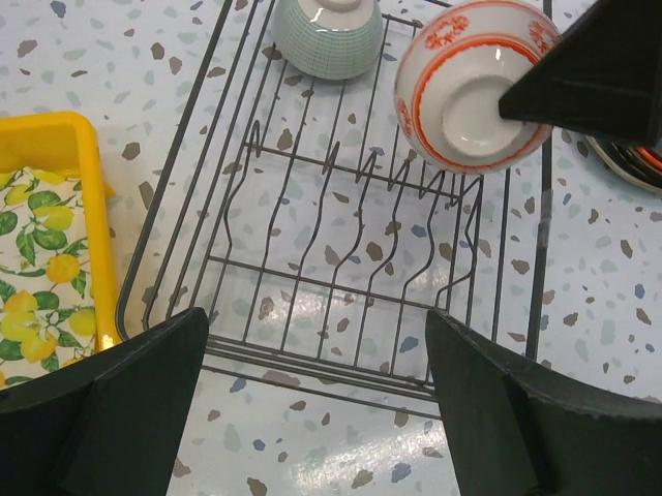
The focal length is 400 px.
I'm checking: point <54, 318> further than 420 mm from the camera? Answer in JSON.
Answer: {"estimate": false}
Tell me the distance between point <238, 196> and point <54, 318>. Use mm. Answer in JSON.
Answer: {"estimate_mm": 172}
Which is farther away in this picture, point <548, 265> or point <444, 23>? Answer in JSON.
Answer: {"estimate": "point <548, 265>"}
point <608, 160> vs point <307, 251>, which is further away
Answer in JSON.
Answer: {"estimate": "point <608, 160>"}
